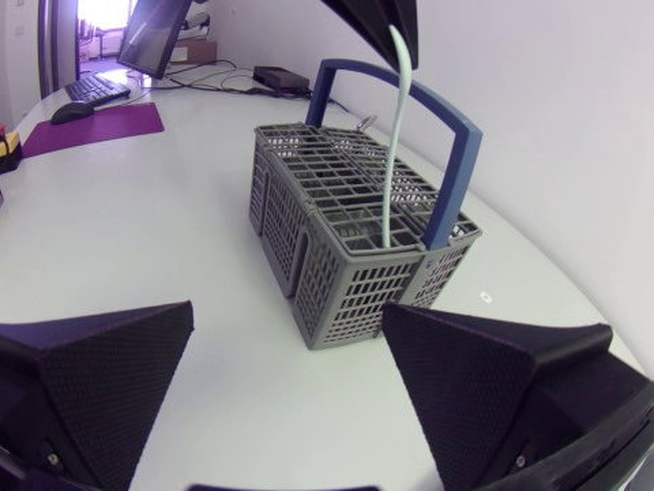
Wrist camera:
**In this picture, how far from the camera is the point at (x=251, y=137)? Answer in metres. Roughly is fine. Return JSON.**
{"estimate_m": 0.60}

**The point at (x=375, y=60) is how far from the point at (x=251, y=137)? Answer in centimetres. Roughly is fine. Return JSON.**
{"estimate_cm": 45}

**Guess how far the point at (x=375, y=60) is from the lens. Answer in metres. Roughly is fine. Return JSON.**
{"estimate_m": 0.76}

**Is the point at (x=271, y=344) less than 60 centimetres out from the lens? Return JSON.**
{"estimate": true}

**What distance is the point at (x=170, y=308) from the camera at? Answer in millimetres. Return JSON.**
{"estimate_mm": 88}

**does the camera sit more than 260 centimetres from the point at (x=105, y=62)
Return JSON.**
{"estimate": true}

